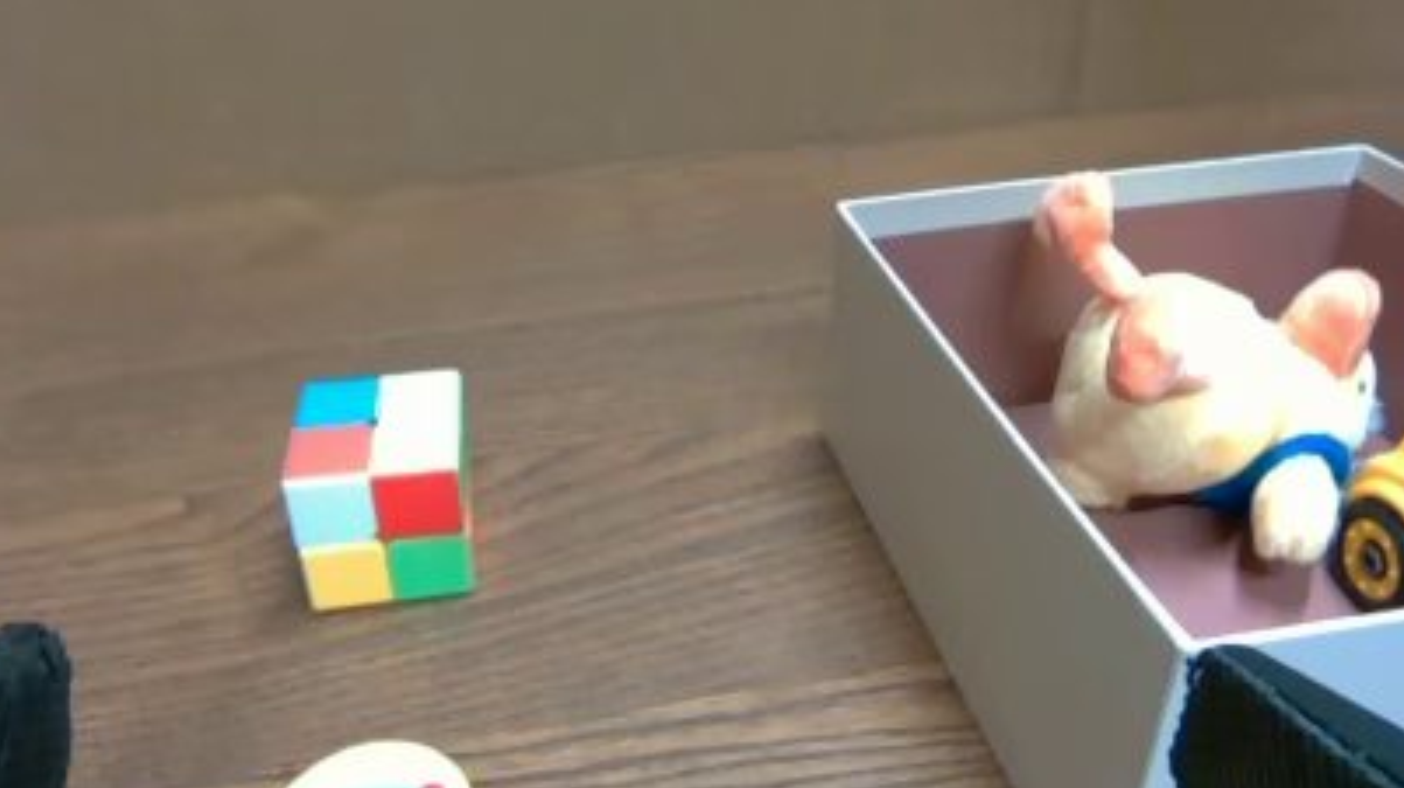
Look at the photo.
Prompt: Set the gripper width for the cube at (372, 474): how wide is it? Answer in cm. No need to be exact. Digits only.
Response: 5

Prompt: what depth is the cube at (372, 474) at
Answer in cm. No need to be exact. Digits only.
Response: 31

